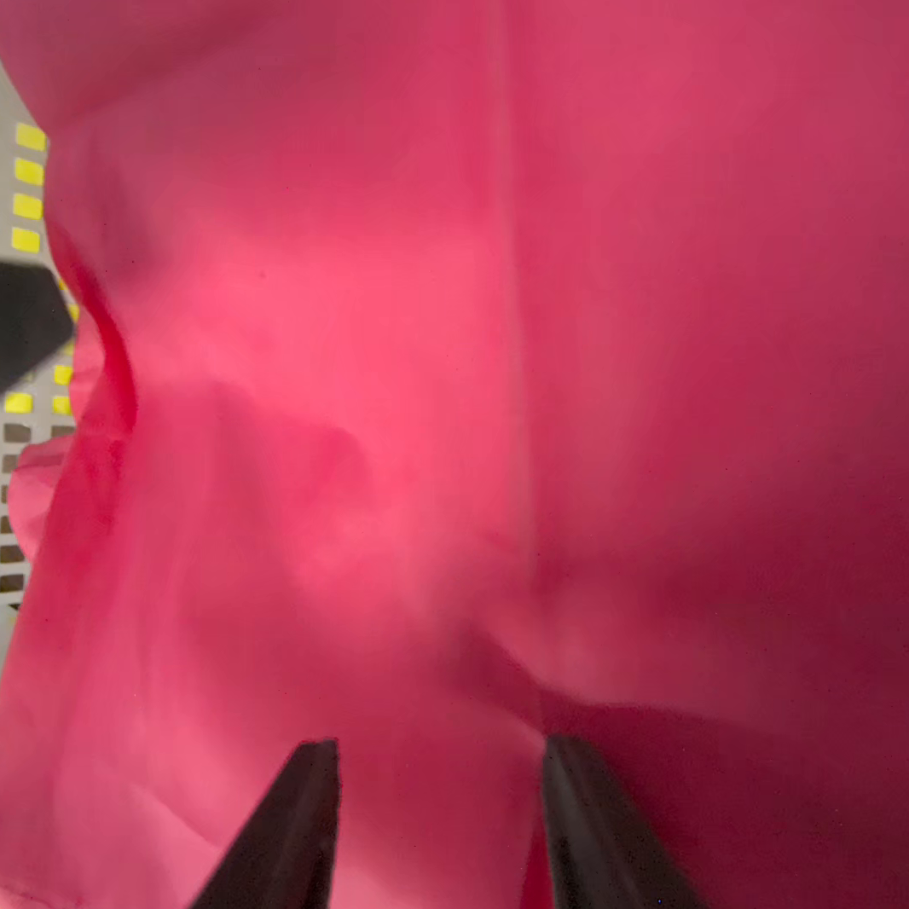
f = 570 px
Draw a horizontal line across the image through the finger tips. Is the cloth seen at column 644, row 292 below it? No.
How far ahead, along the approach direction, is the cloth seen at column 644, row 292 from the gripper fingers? Looks like 0.7 inches.
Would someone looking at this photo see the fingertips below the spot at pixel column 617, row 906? No.
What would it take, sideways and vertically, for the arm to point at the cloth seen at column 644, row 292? Translate 1.1 inches right and 2.8 inches up.
